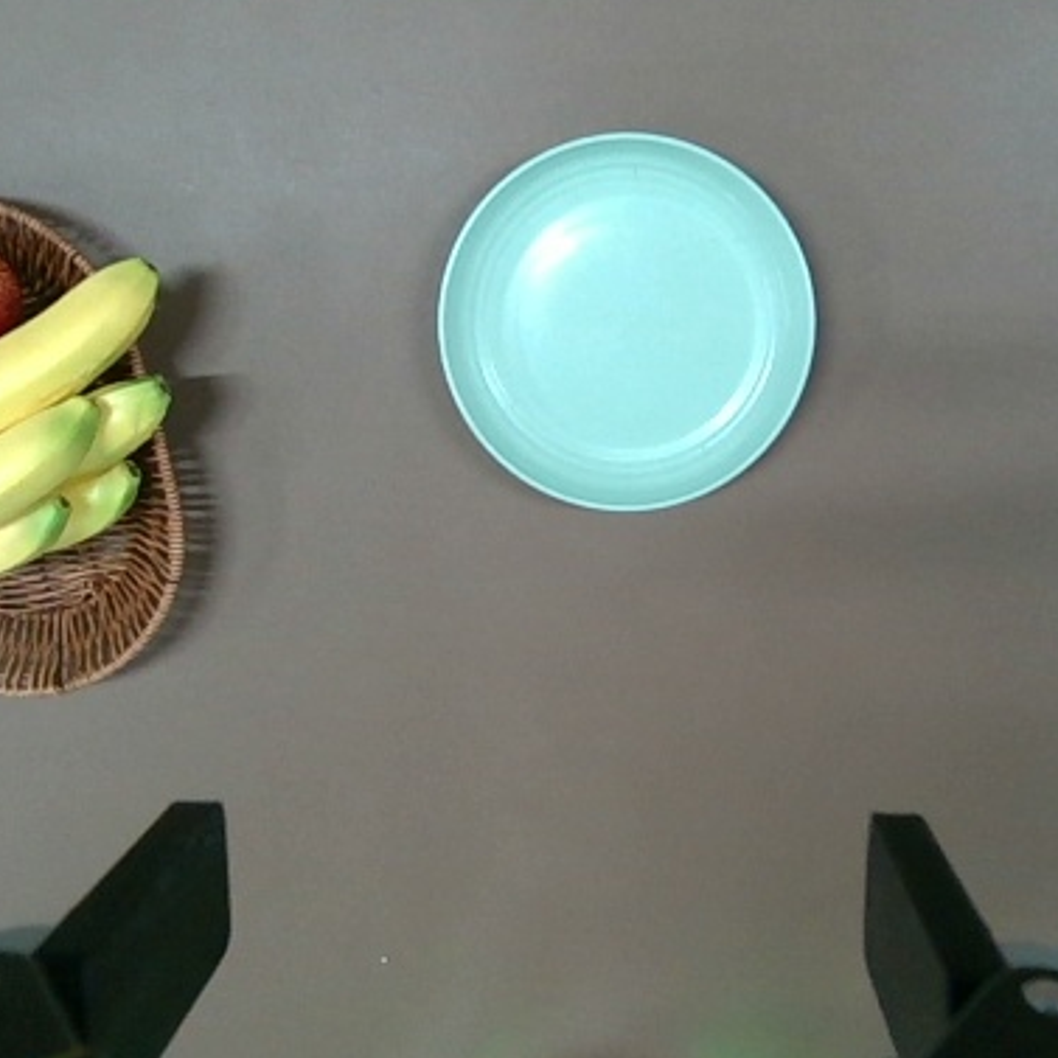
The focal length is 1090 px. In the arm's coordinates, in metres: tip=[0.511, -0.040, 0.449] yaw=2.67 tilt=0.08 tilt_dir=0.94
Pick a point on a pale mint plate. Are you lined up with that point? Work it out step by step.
Pale mint plate: at (630, 321)
Where the gripper would land: (608, 445)
Offset right in the image ≈ 0.012 m
Offset up in the image ≈ 0.068 m
Image right, in the arm's axes = (cos(yaw), sin(yaw)) = (cos(2.67), sin(2.67)) = (-0.891, 0.454)
Image up, in the arm's axes = (-sin(yaw), cos(yaw)) = (-0.454, -0.891)
Move = offset right · image right + offset up · image up = 0.012 · (-0.891, 0.454) + 0.068 · (-0.454, -0.891) = (-0.042, -0.055) m
New position = tip + move = (0.511, -0.040) + (-0.042, -0.055) = (0.469, -0.095) m
Length of the move = √((-0.042)² + (-0.055)²) = 0.069 m
Lined up (within 0.02 m)? 0.069 ≥ 0.02, so no
